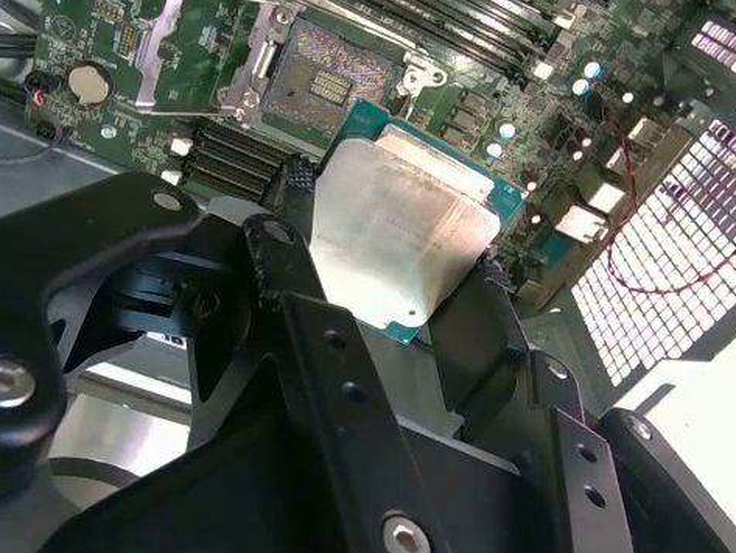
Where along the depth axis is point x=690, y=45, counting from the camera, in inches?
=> The depth is 11.6 inches.
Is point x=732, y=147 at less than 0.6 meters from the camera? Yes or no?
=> Yes
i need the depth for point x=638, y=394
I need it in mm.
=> 259 millimeters or so.
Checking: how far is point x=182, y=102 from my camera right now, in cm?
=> Close to 32.0 centimeters.
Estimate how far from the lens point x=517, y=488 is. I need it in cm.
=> Looks like 8.9 centimeters.
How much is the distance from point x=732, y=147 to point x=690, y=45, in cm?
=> Just about 5.7 centimeters.
